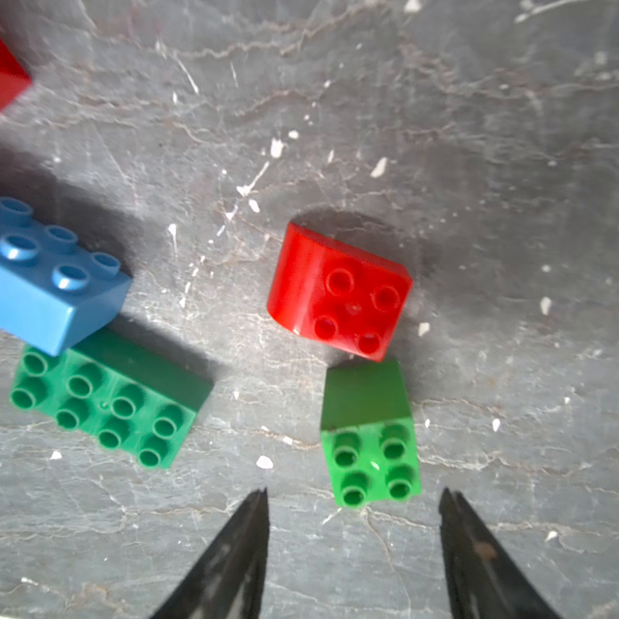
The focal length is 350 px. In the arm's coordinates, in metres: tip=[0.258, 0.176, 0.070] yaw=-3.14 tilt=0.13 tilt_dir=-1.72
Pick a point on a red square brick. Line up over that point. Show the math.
Red square brick: at (341, 292)
Spot straight below the gripper: (361, 449)
Gap right in the image ≈ -0.007 m
Gap up in the image ≈ 0.046 m
Image right, in the arm's axes = (cos(yaw), sin(yaw)) = (cos(-3.14), sin(-3.14)) = (-1.000, -0.002)
Image up, in the arm's axes = (-sin(yaw), cos(yaw)) = (0.002, -1.000)
Move = gap right · image right + gap up · image up = -0.007 · (-1.000, -0.002) + 0.046 · (0.002, -1.000) = (0.007, -0.046) m
New position = tip + move = (0.258, 0.176) + (0.007, -0.046) = (0.265, 0.130) m
Length of the move = √(0.007² + (-0.046)²) = 0.047 m
Lined up before the move (within 0.02 m)? 0.047 ≥ 0.02, so no
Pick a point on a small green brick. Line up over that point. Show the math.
Small green brick: at (370, 444)
Spot straight below the gripper: (361, 449)
Gap right in the image ≈ 0.003 m
Gap up in the image ≈ 0.000 m
Image right, in the arm's axes = (cos(yaw), sin(yaw)) = (cos(-3.14), sin(-3.14)) = (-1.000, -0.002)
Image up, in the arm's axes = (-sin(yaw), cos(yaw)) = (0.002, -1.000)
Move = gap right · image right + gap up · image up = 0.003 · (-1.000, -0.002) + 0.000 · (0.002, -1.000) = (-0.003, 0.000) m
New position = tip + move = (0.258, 0.176) + (-0.003, 0.000) = (0.255, 0.176) m
Length of the move = √((-0.003)² + 0.000²) = 0.003 m
Lined up before the move (within 0.02 m)? 0.003 < 0.02, so yes
